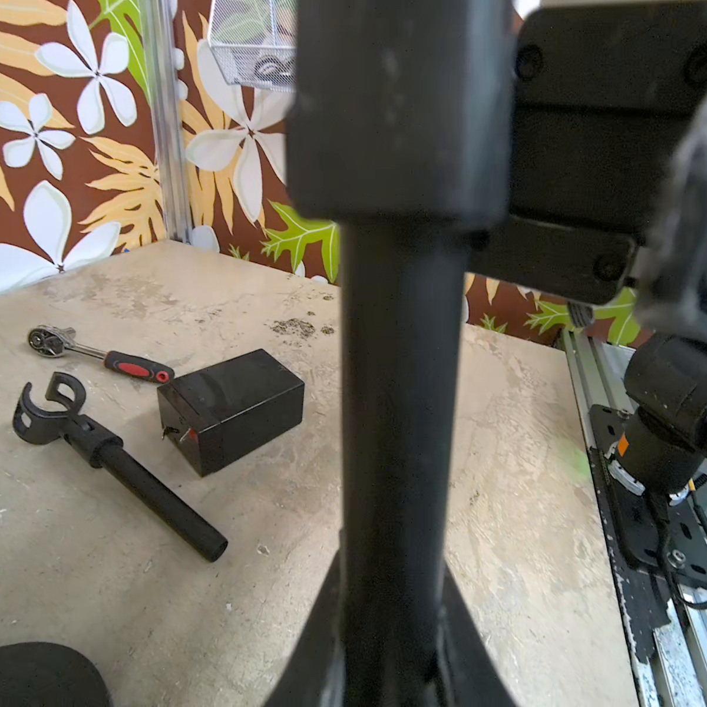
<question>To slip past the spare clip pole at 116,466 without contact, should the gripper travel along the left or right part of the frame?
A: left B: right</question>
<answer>B</answer>
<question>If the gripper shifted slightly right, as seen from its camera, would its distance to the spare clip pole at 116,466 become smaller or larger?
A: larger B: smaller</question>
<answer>A</answer>
